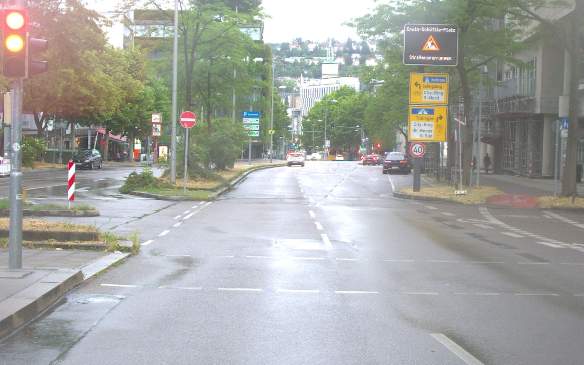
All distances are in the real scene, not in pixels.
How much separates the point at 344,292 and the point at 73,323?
3868 millimetres

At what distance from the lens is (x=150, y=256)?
1660 cm

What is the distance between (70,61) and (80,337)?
209 feet

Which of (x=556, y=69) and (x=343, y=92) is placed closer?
(x=343, y=92)

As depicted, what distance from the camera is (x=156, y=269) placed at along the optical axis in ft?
47.9

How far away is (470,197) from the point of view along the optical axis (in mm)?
38297

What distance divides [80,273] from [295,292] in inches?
99.3

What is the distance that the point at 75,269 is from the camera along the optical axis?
1405 cm

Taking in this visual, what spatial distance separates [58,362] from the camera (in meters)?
8.13

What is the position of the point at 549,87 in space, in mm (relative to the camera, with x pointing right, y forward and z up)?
(16068, 66332, 5899)

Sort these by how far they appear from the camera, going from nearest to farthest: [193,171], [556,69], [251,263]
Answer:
[251,263], [193,171], [556,69]

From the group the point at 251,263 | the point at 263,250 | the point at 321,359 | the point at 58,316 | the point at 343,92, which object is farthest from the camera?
the point at 343,92

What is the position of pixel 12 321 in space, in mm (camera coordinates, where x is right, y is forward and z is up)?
(-2401, 9156, -1191)

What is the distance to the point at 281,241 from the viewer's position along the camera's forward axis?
19.8 meters

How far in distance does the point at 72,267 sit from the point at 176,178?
34.0 metres

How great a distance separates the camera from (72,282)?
1162 cm

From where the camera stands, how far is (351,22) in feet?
154

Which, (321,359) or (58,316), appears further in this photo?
(58,316)

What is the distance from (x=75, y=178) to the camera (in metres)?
27.3

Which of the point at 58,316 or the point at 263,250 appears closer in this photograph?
the point at 58,316

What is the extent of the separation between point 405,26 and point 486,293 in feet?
118

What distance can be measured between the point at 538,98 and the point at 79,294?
63.6 meters

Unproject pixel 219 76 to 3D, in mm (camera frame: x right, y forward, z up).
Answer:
(-3975, 58696, 5806)
